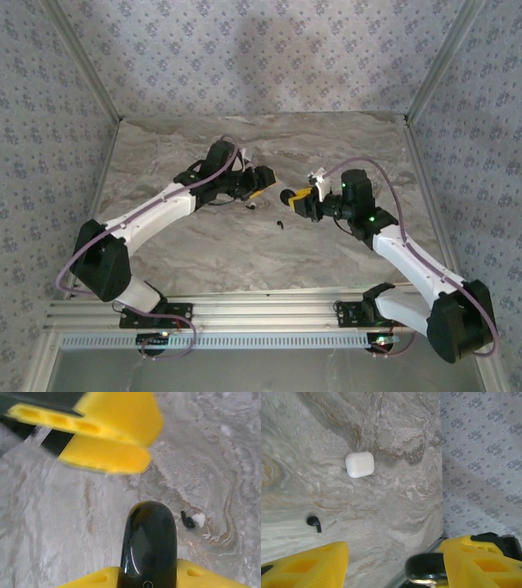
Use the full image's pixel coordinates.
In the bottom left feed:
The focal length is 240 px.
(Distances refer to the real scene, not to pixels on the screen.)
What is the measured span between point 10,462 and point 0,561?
11.44 inches

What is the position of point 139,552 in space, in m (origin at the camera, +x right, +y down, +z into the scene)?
(0.003, 0.020, 0.079)

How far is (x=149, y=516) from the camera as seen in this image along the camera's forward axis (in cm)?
8.7

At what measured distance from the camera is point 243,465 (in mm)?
346

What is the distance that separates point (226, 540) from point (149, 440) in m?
0.224

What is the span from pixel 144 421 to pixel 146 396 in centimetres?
1.0

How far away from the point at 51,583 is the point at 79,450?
254mm

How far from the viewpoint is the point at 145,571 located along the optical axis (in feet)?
0.253

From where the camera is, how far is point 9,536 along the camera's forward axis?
44.1 cm

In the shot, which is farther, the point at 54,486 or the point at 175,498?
the point at 54,486

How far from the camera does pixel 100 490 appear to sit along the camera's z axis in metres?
0.427

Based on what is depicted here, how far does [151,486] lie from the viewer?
388 mm

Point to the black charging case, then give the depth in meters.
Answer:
[146, 553], 0.078 meters

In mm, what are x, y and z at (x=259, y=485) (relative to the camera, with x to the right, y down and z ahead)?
(175, -6, 316)

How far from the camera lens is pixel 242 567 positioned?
263 mm

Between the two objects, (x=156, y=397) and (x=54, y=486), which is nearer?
(x=54, y=486)

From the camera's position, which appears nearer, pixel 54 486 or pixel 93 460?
pixel 93 460

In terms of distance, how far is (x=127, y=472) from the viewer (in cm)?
16.7
